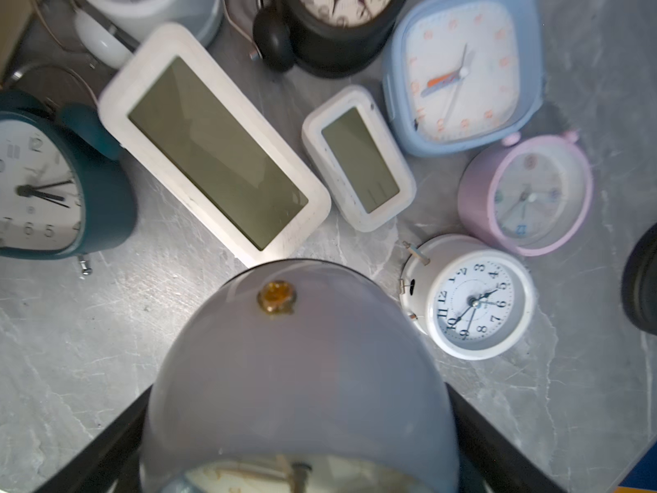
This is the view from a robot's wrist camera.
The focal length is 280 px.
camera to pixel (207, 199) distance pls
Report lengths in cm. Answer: 16.4 cm
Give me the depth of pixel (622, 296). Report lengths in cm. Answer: 29.9 cm
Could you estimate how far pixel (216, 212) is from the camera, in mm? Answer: 167 mm
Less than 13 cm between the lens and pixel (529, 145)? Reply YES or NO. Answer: NO
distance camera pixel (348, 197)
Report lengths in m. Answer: 0.198 m
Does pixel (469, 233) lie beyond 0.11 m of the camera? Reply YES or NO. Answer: YES
